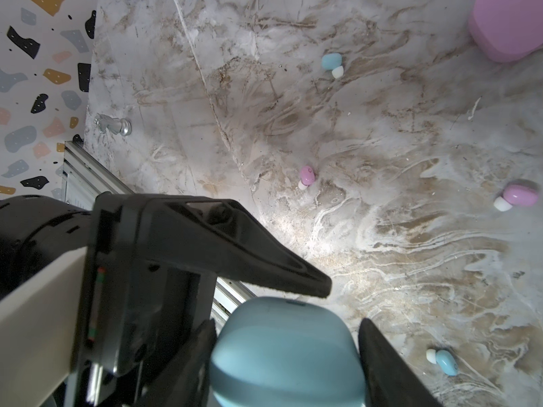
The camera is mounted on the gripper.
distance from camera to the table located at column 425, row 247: 22.4 centimetres
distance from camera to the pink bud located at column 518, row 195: 17.4 centimetres
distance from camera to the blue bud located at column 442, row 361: 21.9 centimetres
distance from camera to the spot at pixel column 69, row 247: 12.4 centimetres
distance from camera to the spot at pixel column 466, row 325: 21.4 centimetres
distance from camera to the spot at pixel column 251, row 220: 13.3 centimetres
